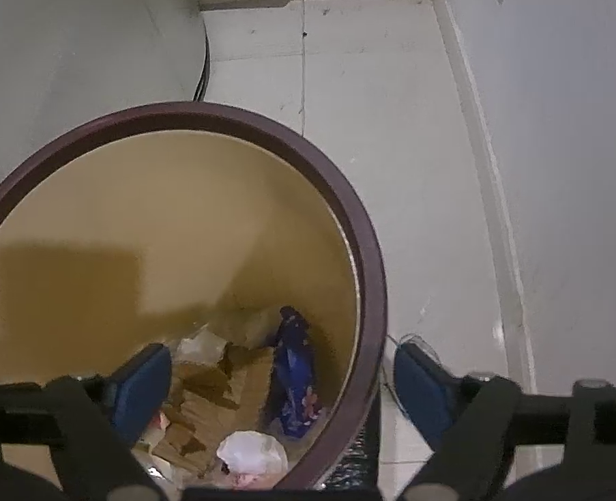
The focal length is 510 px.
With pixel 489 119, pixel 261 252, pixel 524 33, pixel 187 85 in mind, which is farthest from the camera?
pixel 187 85

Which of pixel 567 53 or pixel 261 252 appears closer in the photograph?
pixel 261 252

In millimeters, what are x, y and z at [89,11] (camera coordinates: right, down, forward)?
(-270, -296, 540)

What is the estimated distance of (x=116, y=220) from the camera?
0.340 m

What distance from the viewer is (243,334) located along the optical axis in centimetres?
45.4

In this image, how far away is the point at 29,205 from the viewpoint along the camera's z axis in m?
0.284

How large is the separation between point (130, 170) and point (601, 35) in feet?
1.437

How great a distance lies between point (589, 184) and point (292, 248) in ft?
1.083

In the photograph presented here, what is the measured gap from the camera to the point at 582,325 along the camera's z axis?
1.619ft

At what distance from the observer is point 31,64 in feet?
1.432

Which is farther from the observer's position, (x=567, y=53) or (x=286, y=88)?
(x=286, y=88)

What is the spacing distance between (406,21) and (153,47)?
596 mm

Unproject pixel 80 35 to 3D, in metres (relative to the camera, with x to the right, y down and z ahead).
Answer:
(-0.271, -0.255, 0.524)

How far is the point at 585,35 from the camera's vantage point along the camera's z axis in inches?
17.03

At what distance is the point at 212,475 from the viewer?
14.65 inches

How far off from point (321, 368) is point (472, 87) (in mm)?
654

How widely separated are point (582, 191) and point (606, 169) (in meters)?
0.058

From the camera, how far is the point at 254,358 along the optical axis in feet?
1.398

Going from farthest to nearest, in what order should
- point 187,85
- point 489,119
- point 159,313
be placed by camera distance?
point 187,85 > point 489,119 > point 159,313

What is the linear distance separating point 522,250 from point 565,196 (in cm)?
16.3

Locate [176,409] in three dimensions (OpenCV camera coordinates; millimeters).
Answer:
(-112, 138, 413)

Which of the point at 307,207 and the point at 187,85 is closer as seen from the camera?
the point at 307,207

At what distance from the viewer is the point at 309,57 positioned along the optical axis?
1.015 meters
